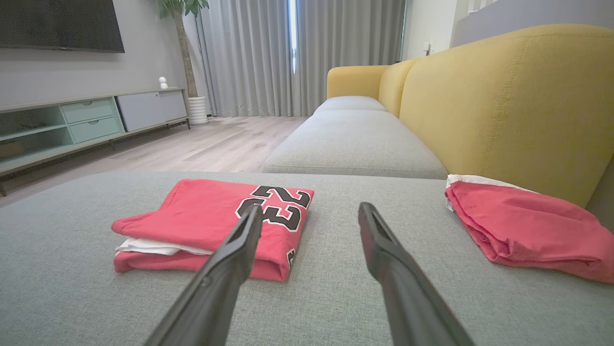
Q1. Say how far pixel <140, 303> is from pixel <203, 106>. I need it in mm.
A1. 3489 mm.

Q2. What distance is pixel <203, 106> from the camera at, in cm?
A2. 321.5 cm.

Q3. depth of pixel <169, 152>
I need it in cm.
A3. 207.7 cm.

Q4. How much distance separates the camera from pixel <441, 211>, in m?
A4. 0.345 m.

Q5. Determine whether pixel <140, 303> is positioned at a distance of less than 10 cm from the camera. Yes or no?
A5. No.

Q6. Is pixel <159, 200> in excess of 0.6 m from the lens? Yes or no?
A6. No.

